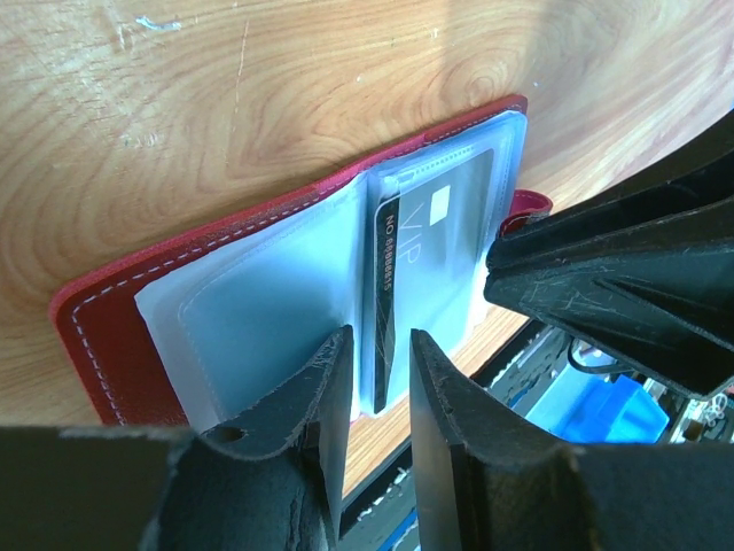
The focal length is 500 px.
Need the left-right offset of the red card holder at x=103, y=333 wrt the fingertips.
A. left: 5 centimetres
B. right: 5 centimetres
A.

